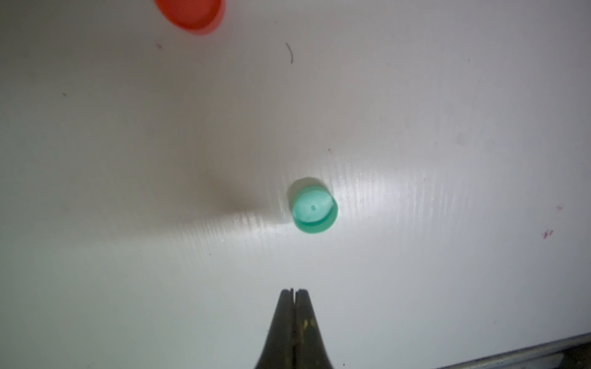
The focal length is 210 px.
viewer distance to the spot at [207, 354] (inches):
6.3
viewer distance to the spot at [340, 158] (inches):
4.5
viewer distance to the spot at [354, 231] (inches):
5.3
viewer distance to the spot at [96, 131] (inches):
3.8
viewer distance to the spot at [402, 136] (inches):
4.5
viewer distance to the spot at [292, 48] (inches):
3.7
